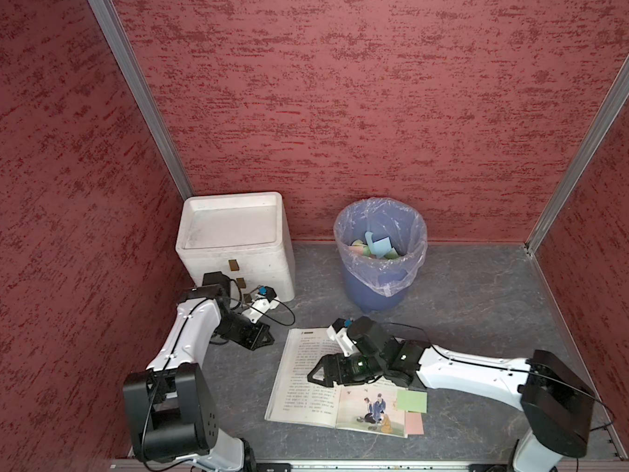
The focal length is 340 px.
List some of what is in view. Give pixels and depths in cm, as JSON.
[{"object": "clear plastic bin liner", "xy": [397, 224], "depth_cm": 99.2}]
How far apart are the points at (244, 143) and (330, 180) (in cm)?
27.1
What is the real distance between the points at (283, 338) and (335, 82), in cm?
70.3
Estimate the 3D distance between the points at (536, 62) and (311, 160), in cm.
62.4
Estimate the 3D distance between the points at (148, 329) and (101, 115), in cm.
52.4
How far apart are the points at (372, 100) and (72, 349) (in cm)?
86.8
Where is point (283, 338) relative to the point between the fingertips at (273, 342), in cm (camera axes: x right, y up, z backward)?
-0.4, -1.7, -13.9
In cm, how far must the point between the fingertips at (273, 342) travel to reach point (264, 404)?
16.4
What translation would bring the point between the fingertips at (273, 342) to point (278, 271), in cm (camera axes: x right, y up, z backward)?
-0.8, 18.2, -9.1
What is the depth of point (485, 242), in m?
1.262
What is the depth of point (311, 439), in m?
0.815
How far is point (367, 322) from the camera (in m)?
0.656
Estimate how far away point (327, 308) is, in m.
1.061
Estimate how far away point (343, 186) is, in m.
1.083
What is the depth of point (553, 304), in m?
1.132
